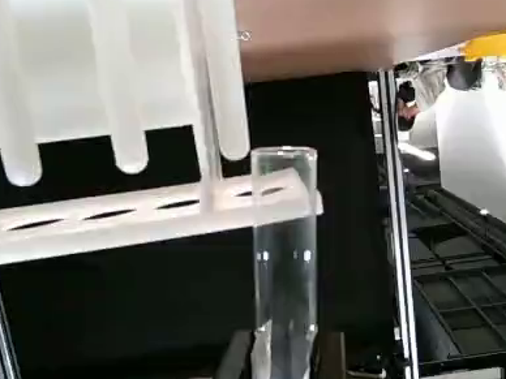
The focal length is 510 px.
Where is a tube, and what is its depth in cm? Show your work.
Position in the image: (283, 245)
Opposite edges: (256, 322), (316, 322)
Size in the image = 316 − 256 = 60 px
Real size ≈ 1.7 cm
Depth = focal length × real size ÷ size in the image = 510 × 1.7 ÷ 60 = 14.4 cm
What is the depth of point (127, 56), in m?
0.151
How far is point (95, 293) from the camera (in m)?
1.408
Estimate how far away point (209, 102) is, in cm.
16.4
